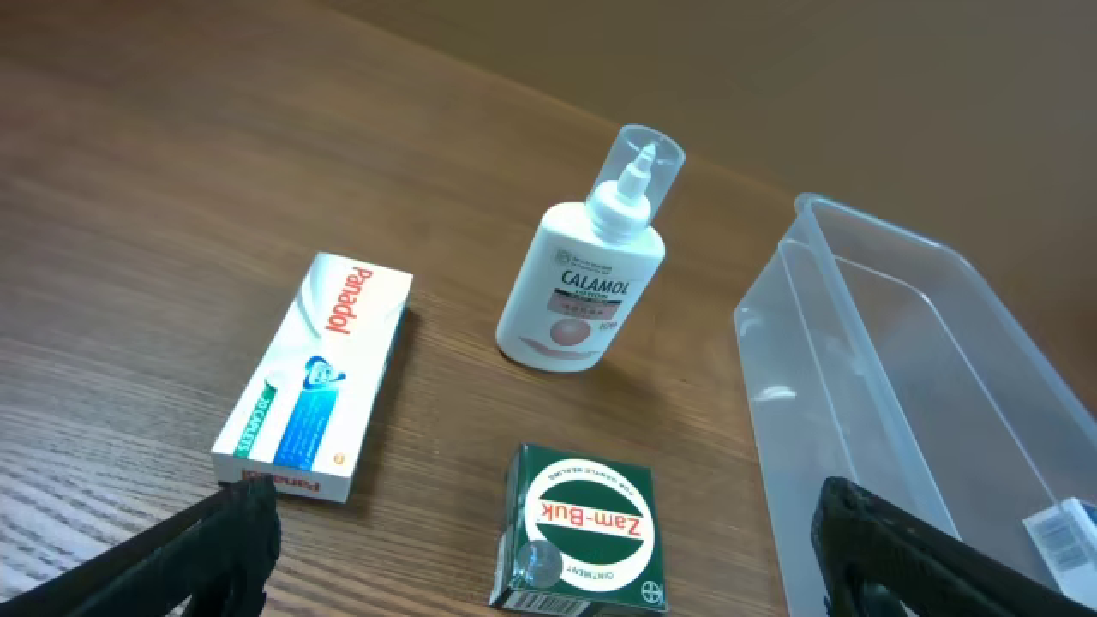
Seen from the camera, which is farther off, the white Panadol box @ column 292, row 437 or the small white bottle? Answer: I think the small white bottle.
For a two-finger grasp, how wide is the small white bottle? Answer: Looks like 6.0 cm.
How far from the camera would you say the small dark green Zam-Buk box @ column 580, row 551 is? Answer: Somewhere near 21.8 cm.
